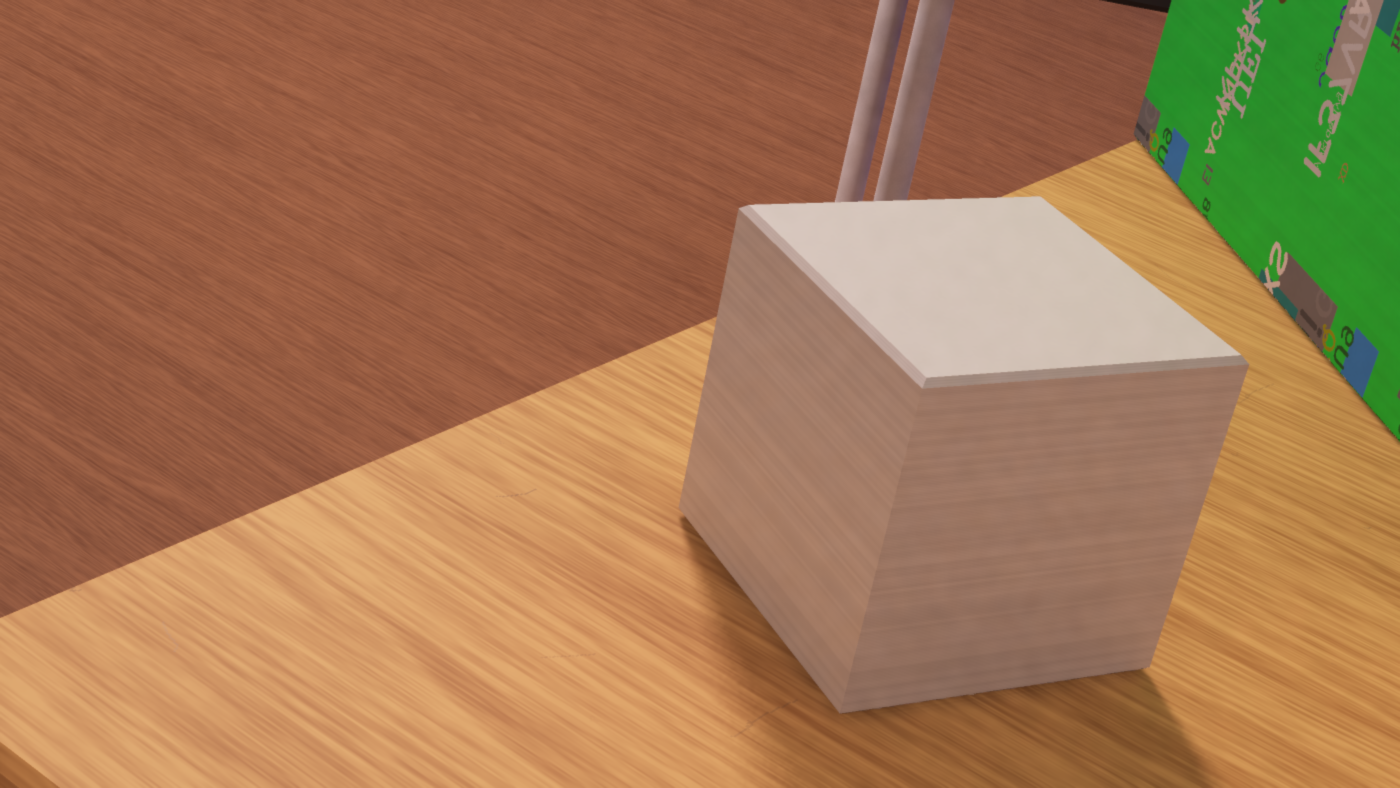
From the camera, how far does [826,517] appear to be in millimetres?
298

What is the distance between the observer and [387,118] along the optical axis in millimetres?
2468

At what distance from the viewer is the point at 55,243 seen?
2066mm

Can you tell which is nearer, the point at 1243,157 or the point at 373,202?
the point at 1243,157

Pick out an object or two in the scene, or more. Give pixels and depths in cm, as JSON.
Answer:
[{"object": "cube", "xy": [952, 444], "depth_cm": 28.2}]

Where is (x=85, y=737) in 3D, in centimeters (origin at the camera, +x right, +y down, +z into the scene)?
(-7.4, 4.1, 26.9)

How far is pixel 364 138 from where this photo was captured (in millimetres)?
2408

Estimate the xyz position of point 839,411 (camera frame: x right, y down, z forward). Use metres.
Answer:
(0.018, 0.002, 0.293)

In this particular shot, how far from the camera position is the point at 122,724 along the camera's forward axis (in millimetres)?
272

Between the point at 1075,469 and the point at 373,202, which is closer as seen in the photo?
the point at 1075,469

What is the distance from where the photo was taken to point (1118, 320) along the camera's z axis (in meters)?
0.301

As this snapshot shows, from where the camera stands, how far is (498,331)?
2.068m

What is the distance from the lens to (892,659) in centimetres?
29.8

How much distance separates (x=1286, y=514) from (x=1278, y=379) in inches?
2.08

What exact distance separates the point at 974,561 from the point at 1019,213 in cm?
6.0

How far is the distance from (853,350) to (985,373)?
19 mm

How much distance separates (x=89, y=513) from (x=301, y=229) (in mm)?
559

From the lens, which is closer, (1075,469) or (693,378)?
(1075,469)
